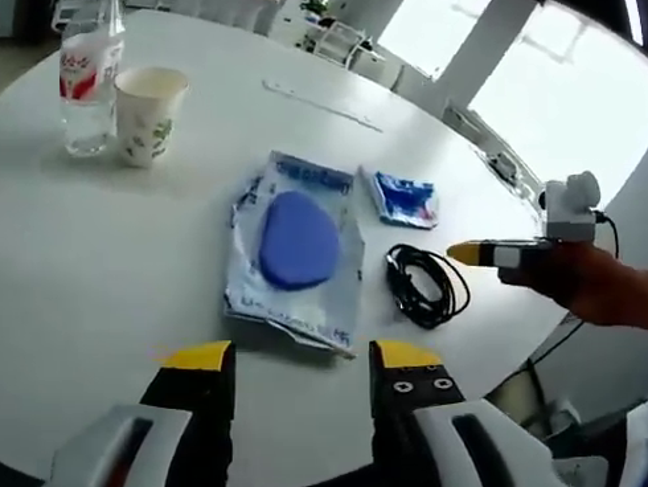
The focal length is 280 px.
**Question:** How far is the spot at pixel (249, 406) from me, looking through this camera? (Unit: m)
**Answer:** roughly 0.146 metres

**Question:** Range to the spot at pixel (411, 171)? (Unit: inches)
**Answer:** roughly 20.7 inches

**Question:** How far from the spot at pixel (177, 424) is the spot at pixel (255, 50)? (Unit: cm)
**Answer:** roughly 81.4 centimetres

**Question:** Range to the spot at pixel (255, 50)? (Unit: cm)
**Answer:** roughly 61.6 centimetres

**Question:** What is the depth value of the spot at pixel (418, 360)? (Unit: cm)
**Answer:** roughly 9.4 centimetres

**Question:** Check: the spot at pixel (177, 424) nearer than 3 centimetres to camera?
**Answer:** no

